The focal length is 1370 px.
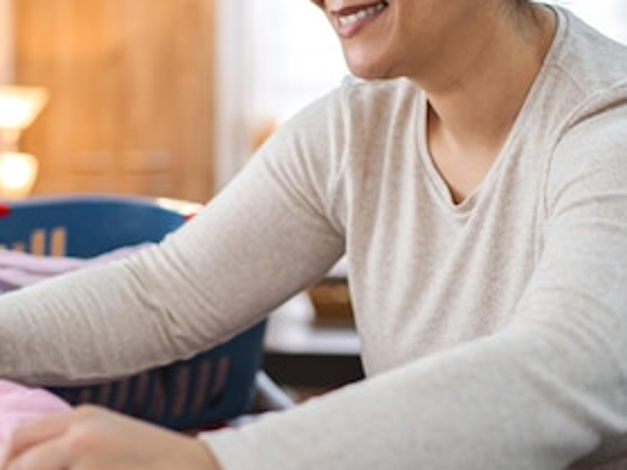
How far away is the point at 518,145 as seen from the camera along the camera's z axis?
111 cm

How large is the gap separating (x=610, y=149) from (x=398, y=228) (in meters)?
0.29

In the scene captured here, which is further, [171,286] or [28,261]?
[28,261]

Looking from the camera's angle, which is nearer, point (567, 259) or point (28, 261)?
point (567, 259)

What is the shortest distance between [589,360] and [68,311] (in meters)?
0.60

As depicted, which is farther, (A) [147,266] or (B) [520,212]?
(A) [147,266]

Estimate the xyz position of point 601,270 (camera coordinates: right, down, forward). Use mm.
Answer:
(177, 22, 850)

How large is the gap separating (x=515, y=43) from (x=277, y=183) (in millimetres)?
287

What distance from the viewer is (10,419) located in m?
0.85

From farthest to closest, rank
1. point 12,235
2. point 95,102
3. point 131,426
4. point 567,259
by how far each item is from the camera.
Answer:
point 95,102
point 12,235
point 567,259
point 131,426

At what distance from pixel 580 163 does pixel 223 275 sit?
1.50 feet

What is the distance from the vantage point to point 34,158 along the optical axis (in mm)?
5791

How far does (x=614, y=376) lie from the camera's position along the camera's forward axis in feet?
2.69

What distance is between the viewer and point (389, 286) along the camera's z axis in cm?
122

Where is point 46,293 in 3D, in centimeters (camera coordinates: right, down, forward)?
(-25, 5, 126)

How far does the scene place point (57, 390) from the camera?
1657mm

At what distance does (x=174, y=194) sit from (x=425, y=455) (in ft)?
16.3

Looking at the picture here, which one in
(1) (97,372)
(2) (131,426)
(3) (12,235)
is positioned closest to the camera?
(2) (131,426)

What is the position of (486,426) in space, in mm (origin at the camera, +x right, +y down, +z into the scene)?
(96, 106, 769)

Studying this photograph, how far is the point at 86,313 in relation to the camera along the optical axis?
1.27 metres

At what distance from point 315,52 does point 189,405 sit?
13.9 feet

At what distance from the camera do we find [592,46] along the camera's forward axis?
3.77 ft

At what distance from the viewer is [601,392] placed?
32.1 inches
